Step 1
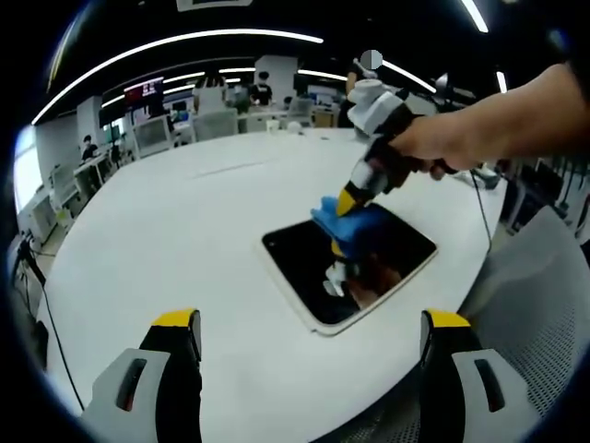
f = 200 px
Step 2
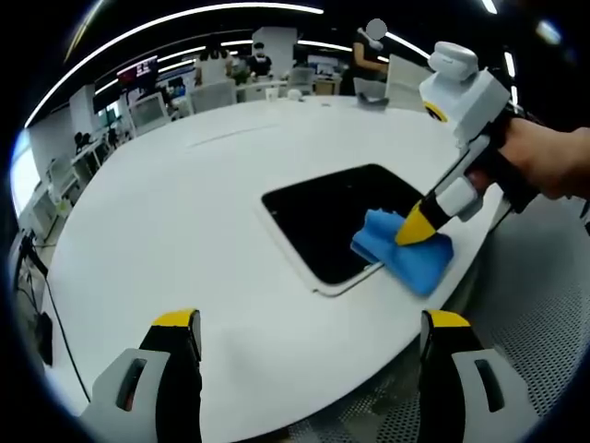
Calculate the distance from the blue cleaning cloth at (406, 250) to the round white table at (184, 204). roughly 0.305 m
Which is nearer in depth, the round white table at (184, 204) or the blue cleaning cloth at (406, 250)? the blue cleaning cloth
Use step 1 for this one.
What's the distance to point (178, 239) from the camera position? roughly 0.265 m
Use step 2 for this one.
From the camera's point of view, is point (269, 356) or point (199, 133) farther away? point (199, 133)
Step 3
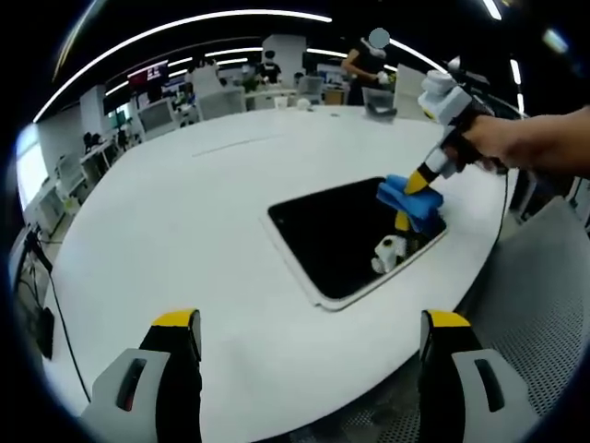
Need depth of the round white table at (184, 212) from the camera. roughly 0.273 m
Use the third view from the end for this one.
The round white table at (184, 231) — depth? roughly 0.283 m
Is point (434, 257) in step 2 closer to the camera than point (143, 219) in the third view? yes
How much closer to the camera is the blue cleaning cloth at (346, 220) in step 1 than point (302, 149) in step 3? 0.194 m
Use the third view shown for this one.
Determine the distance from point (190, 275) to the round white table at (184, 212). roughly 0.131 m
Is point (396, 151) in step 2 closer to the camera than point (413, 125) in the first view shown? no
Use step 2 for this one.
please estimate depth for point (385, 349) roughly 0.132 m
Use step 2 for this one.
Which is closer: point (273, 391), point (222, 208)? point (273, 391)
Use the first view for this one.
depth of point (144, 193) roughly 0.408 m
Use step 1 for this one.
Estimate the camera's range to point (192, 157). roughly 0.670 m
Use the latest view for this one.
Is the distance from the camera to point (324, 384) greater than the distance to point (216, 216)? no
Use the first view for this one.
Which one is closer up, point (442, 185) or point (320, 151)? point (442, 185)
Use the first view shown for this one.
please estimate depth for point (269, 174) roughly 0.484 m
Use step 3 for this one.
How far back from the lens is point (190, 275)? roughly 0.189 m
